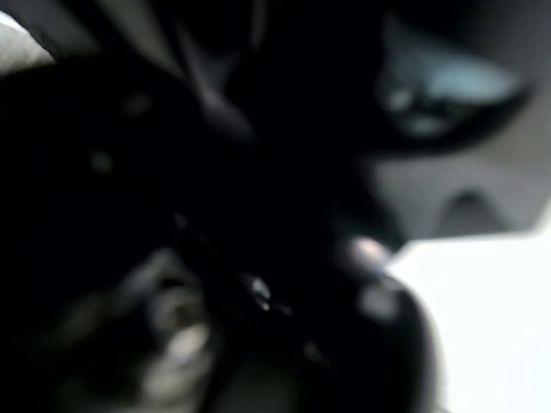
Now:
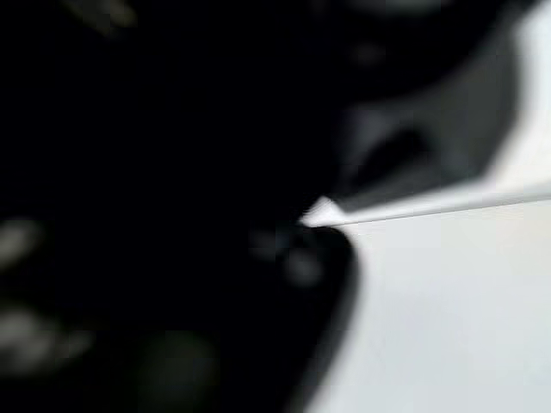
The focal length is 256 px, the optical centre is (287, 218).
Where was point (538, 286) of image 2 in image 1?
out of view
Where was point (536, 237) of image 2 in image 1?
out of view
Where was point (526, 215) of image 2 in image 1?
out of view
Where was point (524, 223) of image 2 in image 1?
out of view
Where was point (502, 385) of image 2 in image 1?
out of view
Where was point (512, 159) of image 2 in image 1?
out of view
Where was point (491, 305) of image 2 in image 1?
out of view
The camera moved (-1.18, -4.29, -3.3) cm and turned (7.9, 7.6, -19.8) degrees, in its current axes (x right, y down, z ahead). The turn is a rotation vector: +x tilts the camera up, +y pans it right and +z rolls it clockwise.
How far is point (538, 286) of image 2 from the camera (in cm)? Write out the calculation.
In image 1: out of view, so can't triangulate
Estimated depth ≈ 27.1 cm
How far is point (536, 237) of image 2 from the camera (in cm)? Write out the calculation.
In image 1: out of view, so can't triangulate
Estimated depth ≈ 28.2 cm
